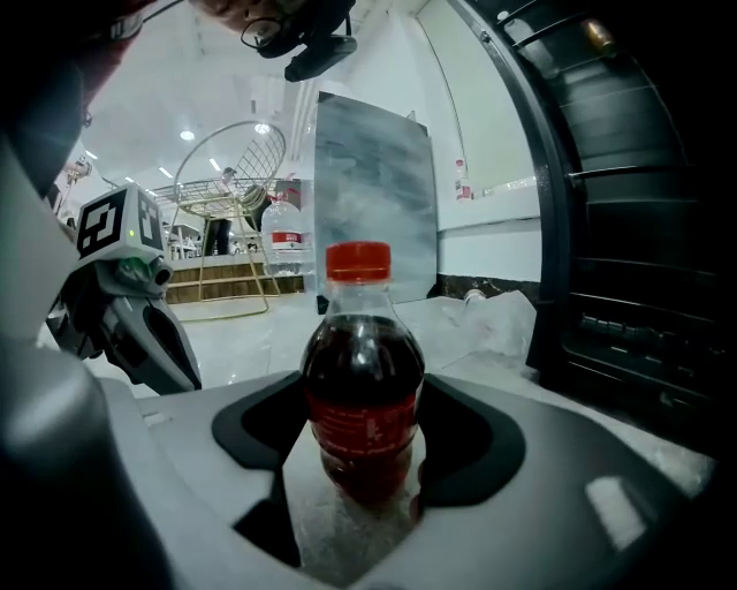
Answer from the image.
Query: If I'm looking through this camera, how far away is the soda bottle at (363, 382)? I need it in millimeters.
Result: Approx. 75mm.
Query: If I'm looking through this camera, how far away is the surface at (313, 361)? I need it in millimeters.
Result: Approx. 86mm.
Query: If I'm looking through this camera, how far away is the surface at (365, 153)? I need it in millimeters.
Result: Approx. 540mm.
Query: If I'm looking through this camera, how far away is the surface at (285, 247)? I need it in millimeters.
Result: Approx. 983mm.
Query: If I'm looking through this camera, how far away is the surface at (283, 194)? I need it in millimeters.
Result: Approx. 1022mm.
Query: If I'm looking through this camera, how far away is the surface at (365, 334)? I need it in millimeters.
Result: Approx. 84mm.
